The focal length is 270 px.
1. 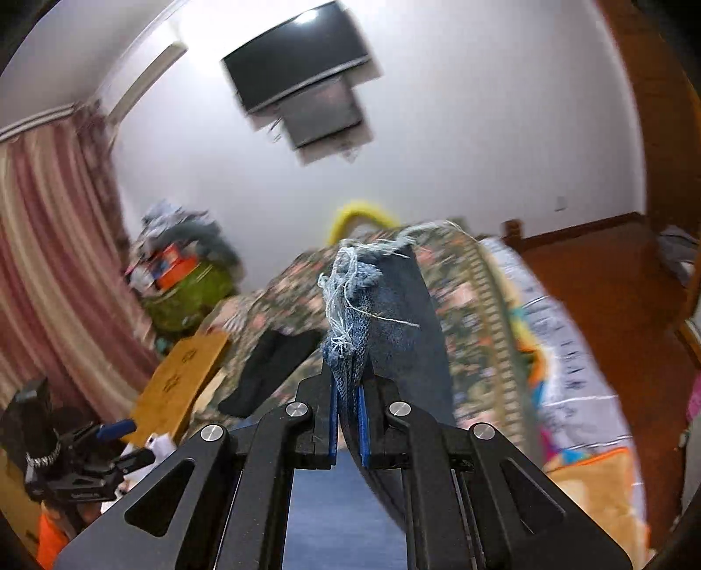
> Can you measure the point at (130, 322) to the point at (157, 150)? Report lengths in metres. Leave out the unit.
1.22
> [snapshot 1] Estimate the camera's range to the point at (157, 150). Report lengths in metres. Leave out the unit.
1.39
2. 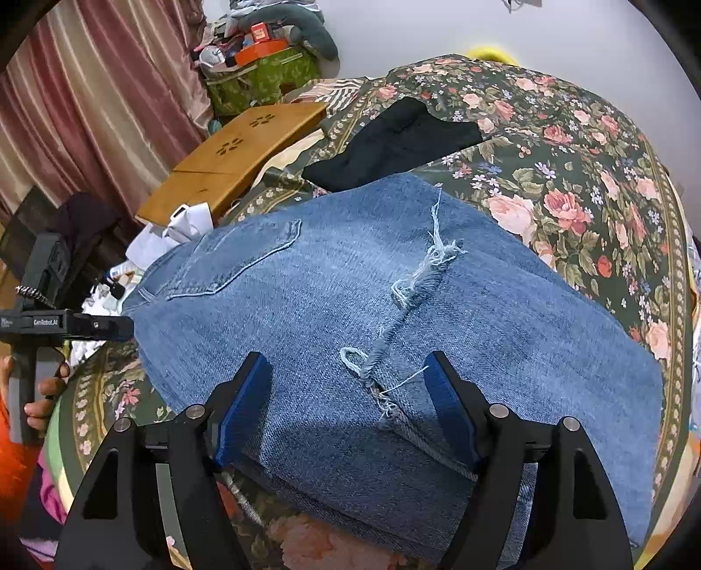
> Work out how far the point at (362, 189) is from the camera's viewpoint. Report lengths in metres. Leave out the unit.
0.22
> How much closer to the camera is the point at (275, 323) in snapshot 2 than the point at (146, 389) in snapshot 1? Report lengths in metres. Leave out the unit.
0.62
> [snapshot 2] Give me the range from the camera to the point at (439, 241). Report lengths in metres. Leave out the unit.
0.17
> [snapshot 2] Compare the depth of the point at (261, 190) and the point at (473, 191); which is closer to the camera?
point at (473, 191)
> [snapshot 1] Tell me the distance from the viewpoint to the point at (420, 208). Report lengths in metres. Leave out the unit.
1.44
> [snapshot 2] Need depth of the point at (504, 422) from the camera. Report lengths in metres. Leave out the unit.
0.06
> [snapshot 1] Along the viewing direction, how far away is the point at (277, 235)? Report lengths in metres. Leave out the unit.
1.66
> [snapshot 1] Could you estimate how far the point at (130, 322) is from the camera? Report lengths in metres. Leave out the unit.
1.43
